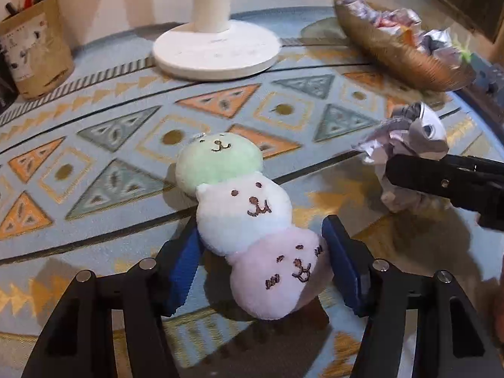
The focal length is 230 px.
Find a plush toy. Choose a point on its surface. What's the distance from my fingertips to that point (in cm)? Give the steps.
Where the fingertips would meet: at (262, 218), depth: about 13.1 cm
Plush toy: at (218, 157), depth: about 12.0 cm
Ahead = object depth - fingertip depth = 12.0 - 13.1 = -1.1 cm
Right of the fingertips: about -2.3 cm
Down from the fingertips: about -3.5 cm
Straight-line distance = sqrt(ahead^2 + right^2 + down^2) = sqrt((-1.1)^2 + (-2.3)^2 + (-3.5)^2) = 4.3 cm
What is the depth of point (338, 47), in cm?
31.9
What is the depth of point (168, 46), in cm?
22.8
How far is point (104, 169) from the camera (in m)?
0.141
